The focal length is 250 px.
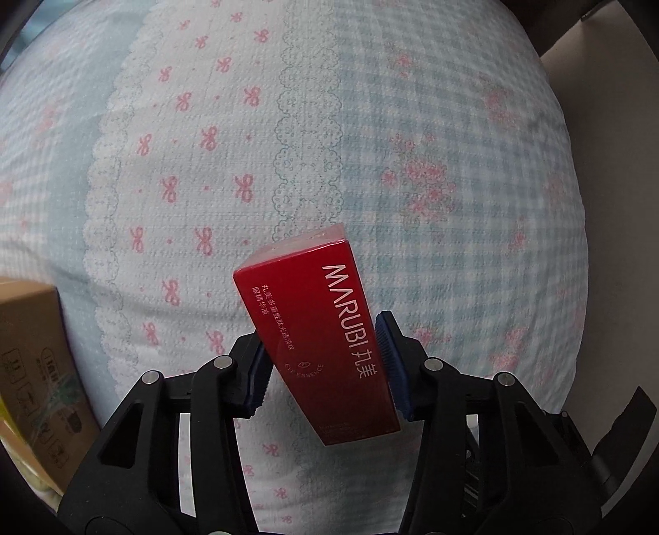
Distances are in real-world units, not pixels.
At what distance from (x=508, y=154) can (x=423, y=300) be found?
14.0 centimetres

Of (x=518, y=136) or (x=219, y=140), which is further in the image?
(x=518, y=136)

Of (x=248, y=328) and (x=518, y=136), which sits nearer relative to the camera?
(x=248, y=328)

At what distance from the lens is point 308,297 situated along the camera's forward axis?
0.082 meters

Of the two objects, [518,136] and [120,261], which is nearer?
[120,261]

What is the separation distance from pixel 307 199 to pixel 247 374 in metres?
0.097

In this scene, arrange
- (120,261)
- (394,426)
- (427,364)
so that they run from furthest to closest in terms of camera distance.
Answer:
(120,261), (394,426), (427,364)

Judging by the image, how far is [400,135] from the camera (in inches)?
5.76

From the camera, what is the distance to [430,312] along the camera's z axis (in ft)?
0.492

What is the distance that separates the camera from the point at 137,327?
4.95 inches

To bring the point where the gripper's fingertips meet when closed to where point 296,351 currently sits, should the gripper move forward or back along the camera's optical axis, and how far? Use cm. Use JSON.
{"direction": "back", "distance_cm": 4.4}

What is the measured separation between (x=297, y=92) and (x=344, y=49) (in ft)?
0.182

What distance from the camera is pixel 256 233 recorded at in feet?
0.447

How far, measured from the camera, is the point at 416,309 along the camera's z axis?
0.488 feet

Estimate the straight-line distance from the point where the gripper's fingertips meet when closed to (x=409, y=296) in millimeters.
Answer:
52

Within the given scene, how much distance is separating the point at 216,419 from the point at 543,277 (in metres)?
0.248

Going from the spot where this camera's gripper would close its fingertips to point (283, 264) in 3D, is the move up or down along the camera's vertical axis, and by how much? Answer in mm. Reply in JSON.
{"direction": "up", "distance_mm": 31}

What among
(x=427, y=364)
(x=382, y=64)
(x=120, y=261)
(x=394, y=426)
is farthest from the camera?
(x=382, y=64)

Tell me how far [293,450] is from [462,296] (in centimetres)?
16.3

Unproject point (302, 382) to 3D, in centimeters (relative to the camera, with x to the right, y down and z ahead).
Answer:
(-1.1, 5.1, 8.9)

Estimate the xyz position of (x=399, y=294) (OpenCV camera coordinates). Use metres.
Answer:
(0.041, 0.026, 0.147)

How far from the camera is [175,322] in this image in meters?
0.130

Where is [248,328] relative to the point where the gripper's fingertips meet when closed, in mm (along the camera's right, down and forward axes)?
(-48, 10, 7)

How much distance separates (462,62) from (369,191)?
0.536ft

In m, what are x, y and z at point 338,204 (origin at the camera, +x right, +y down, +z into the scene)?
(0.004, -0.027, 0.142)

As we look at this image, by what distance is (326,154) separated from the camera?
5.53 inches

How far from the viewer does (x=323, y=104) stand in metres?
0.139
